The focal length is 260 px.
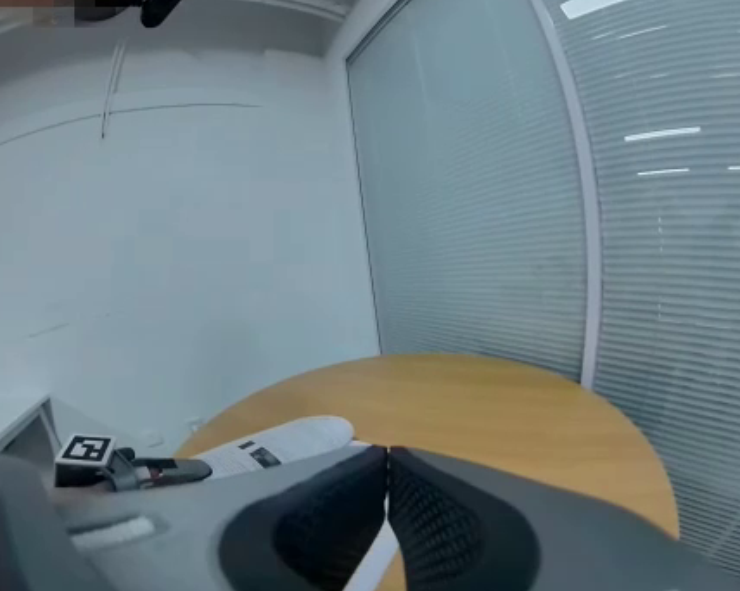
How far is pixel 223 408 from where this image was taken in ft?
4.25

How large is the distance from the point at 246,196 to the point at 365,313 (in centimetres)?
96.7

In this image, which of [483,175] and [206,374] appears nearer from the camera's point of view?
[483,175]

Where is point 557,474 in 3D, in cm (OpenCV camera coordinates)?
(28.8, 27.3, 29.0)

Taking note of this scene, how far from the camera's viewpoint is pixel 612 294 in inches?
20.36

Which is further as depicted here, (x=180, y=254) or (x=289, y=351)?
(x=289, y=351)

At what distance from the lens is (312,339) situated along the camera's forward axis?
154.5cm

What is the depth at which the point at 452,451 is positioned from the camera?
39.8 centimetres

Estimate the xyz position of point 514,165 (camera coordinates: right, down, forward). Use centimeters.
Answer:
(44.0, -41.6, 70.6)

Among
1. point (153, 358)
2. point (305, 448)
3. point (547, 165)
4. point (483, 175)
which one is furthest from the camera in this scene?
point (153, 358)

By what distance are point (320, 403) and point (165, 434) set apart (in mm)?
1206

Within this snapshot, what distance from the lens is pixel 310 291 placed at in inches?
60.88

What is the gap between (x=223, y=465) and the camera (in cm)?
29.7

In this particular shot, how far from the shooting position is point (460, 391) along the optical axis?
23.79 inches

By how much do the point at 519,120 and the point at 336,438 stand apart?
3.238 ft

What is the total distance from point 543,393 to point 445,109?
1.03 metres

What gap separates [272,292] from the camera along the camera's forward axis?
1.45 m

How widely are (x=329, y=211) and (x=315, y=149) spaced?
42.9 cm

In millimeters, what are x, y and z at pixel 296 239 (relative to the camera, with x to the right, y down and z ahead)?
(-433, -334, 1517)

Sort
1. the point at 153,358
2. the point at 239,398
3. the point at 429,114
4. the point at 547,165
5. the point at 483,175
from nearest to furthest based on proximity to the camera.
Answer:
the point at 547,165, the point at 483,175, the point at 429,114, the point at 153,358, the point at 239,398

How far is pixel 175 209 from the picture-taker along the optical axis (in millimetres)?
1201

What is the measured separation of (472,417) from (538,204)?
2.053 feet

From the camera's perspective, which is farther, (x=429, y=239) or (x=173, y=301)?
(x=173, y=301)
